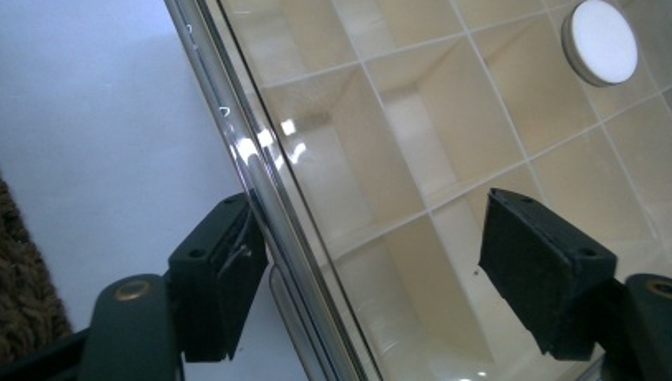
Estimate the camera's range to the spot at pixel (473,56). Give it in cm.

About 16.0 cm

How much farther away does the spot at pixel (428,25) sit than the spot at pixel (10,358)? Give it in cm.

About 8.3 cm

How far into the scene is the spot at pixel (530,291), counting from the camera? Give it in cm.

About 7.8 cm

